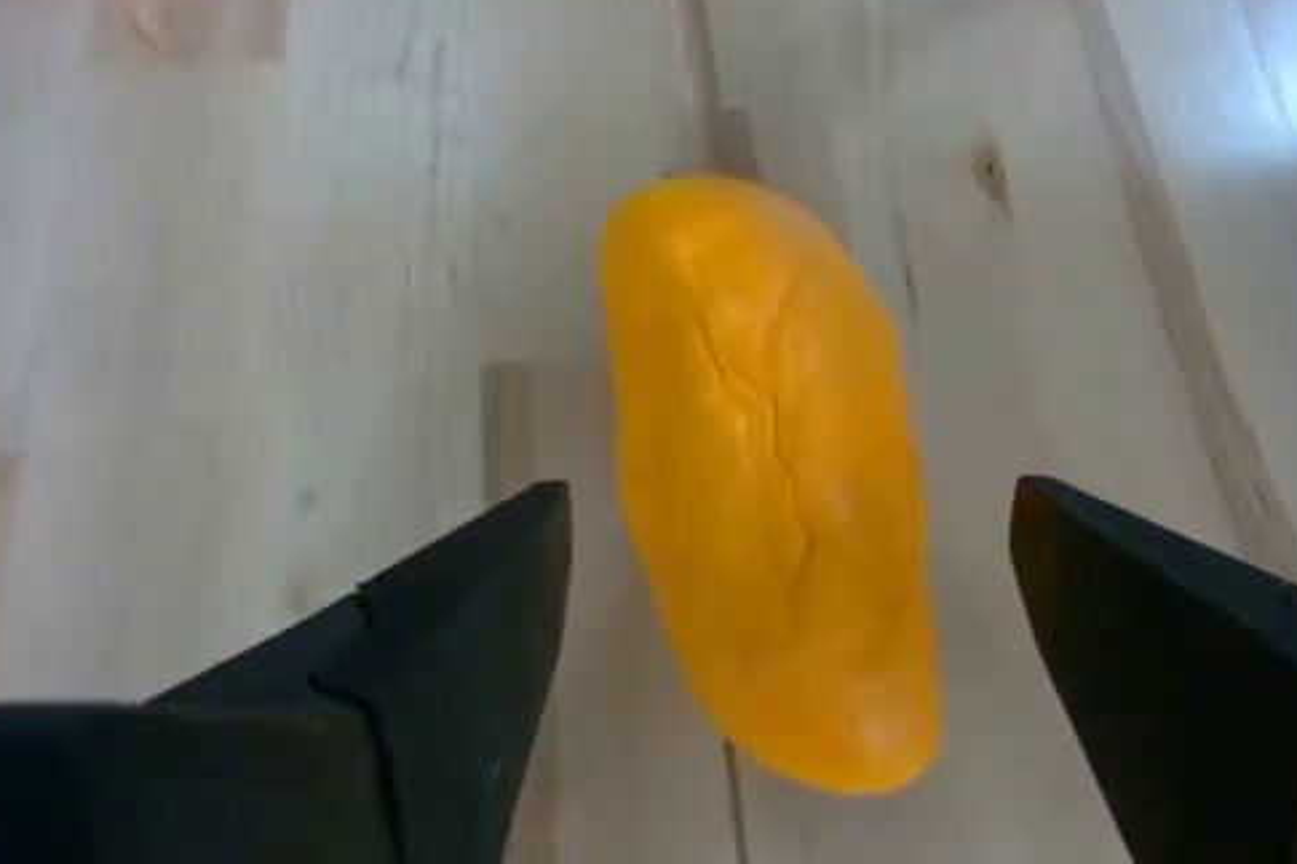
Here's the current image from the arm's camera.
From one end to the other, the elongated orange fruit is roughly 11 cm.
